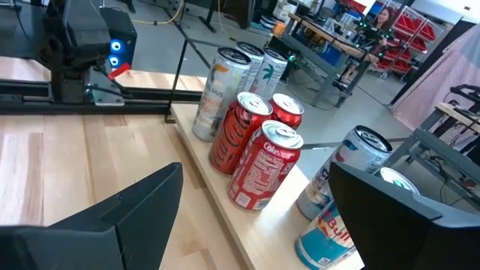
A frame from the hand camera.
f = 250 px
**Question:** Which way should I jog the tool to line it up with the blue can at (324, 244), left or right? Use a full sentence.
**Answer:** To reach the blue can at (324, 244), the hand has to go right.

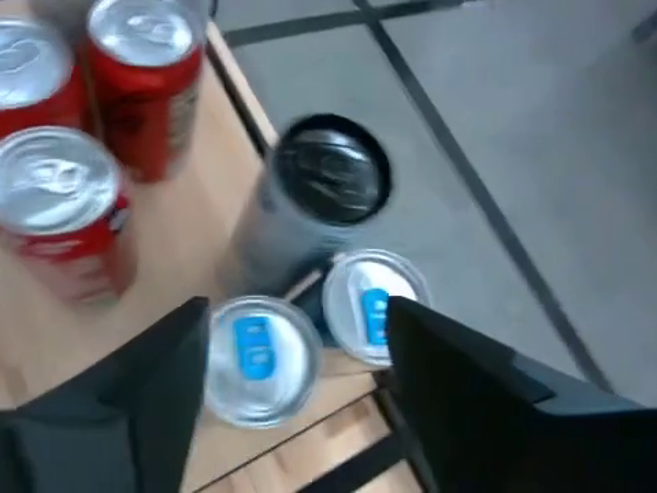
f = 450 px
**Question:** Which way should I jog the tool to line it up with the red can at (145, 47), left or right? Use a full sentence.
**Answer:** To reach the red can at (145, 47), the hand has to go left.

